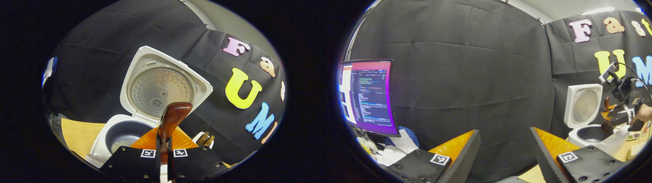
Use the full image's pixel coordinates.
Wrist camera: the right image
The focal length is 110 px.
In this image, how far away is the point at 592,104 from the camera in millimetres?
387

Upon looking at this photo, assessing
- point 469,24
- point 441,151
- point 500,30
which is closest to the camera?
point 441,151

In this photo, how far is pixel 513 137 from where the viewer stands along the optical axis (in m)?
0.846

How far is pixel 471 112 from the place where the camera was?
2.137 ft

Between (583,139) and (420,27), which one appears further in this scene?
(420,27)

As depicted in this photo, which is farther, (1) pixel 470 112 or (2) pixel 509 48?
(2) pixel 509 48

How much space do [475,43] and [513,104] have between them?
575 millimetres

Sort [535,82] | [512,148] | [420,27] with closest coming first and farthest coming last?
[420,27]
[512,148]
[535,82]

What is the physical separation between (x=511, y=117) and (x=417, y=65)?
0.753m

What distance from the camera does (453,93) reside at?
1.931 feet

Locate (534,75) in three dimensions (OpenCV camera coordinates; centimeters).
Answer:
(42.8, -17.3, 95.7)

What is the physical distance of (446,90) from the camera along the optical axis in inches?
22.27

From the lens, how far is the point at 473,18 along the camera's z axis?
60.6 cm

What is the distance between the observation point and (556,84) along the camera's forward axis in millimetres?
1012

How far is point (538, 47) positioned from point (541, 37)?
0.187 m

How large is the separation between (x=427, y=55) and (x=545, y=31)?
1.415 m

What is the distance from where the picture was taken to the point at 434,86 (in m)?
0.528

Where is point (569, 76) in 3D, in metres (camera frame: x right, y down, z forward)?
(0.807, -0.160, 0.893)

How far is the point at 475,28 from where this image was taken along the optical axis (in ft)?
2.038

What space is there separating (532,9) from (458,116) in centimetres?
304.0

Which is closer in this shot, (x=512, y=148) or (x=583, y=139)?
(x=583, y=139)

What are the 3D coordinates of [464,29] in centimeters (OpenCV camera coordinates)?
(-17.2, -43.6, 58.1)

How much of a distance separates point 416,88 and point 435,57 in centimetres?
20.6
